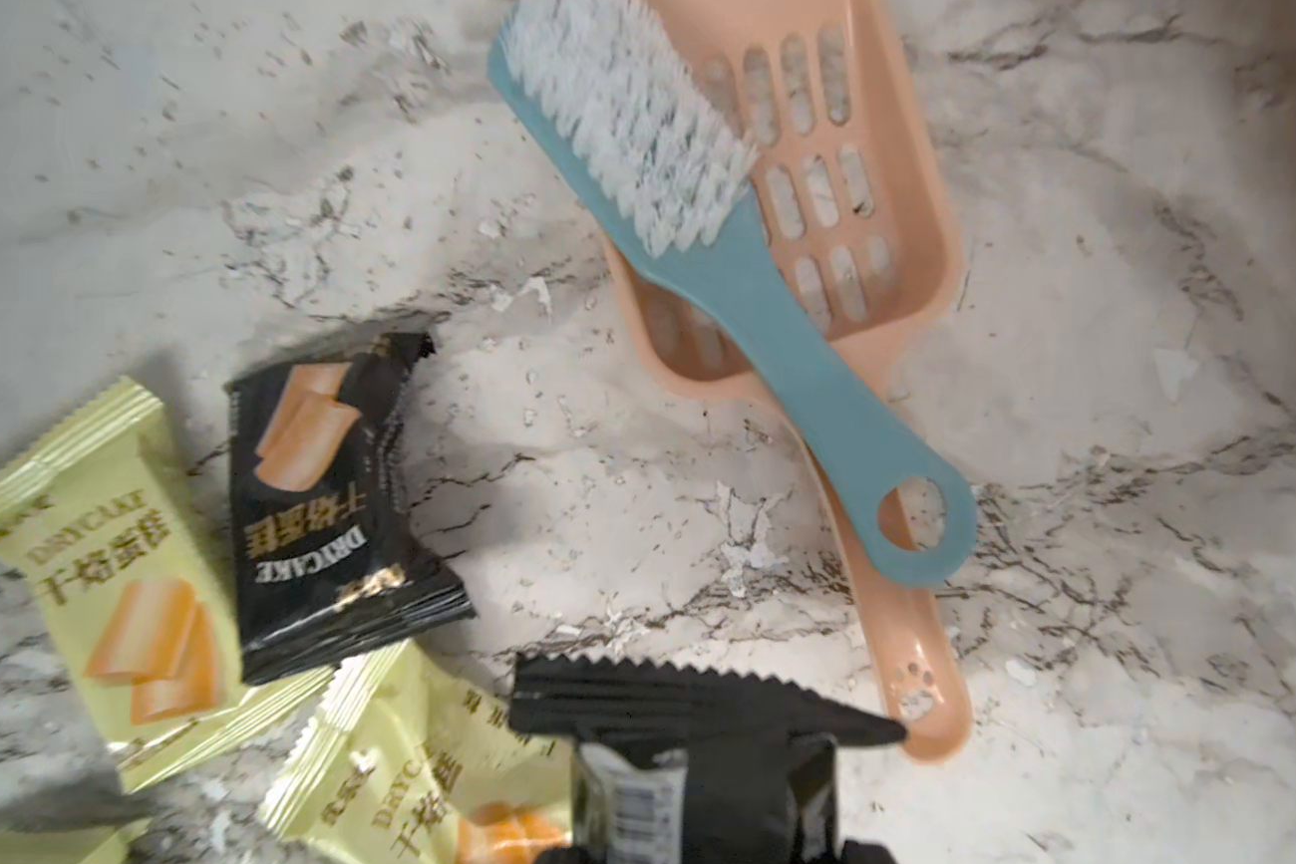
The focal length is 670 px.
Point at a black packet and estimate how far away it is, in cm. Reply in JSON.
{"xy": [340, 584], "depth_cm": 14.8}
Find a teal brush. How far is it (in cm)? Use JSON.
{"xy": [585, 65], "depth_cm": 15.0}
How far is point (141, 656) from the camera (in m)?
0.159
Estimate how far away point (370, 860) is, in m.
0.156
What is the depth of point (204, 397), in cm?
17.7
